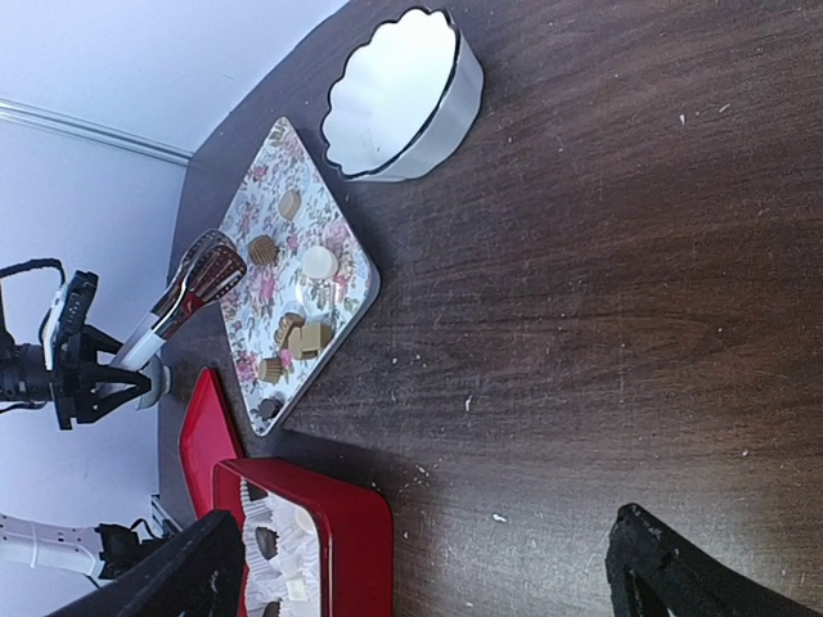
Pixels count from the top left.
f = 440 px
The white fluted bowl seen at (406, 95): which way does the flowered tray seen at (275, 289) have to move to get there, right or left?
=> Right.
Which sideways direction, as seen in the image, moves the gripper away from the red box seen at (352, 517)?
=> Right.
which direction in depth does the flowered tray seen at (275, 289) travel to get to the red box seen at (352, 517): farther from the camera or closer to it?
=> Closer.
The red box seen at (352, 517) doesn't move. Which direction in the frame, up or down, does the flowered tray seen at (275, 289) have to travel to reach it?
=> Down.
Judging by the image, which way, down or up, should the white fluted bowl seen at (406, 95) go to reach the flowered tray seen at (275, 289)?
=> Down.
